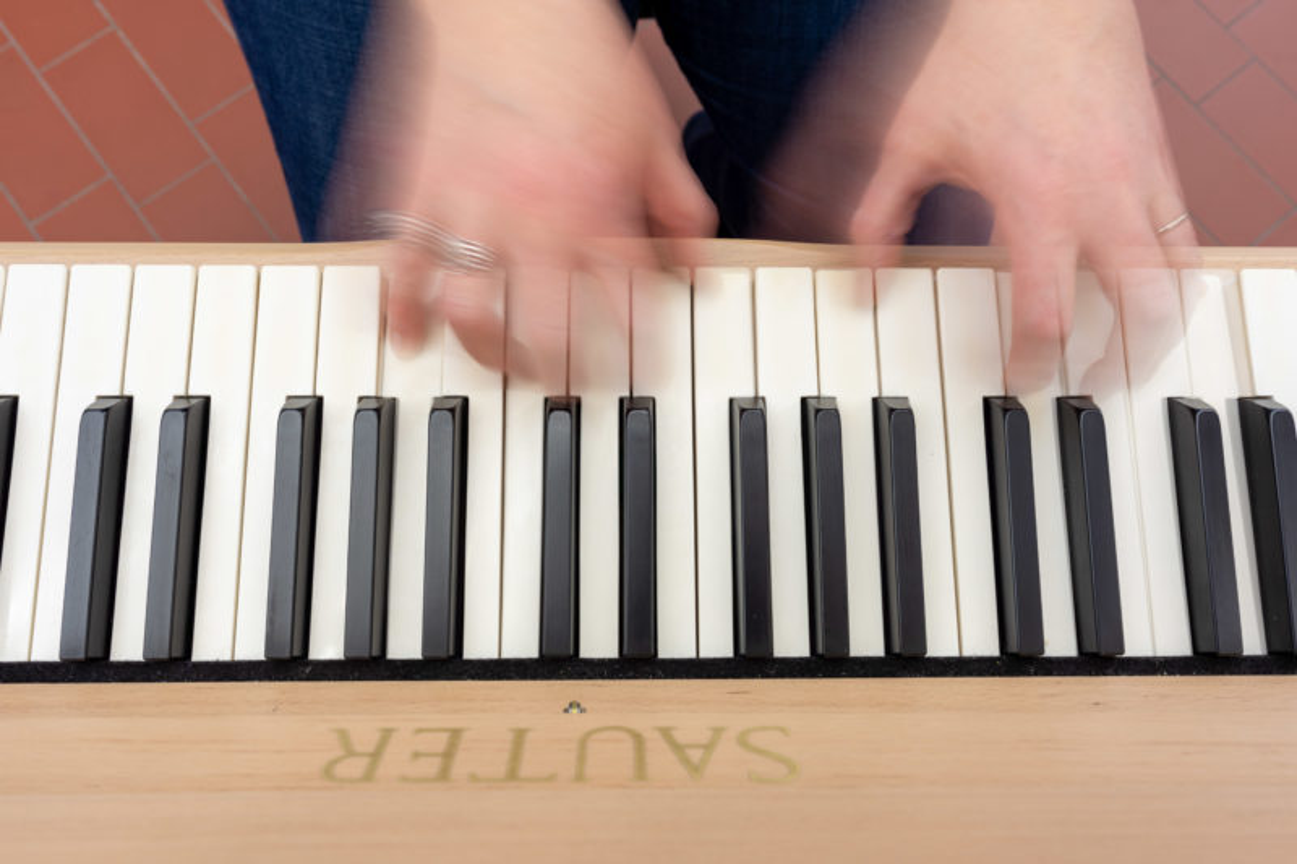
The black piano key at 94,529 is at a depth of 424 mm.
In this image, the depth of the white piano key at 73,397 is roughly 441 mm.
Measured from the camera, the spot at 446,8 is 437 mm away.
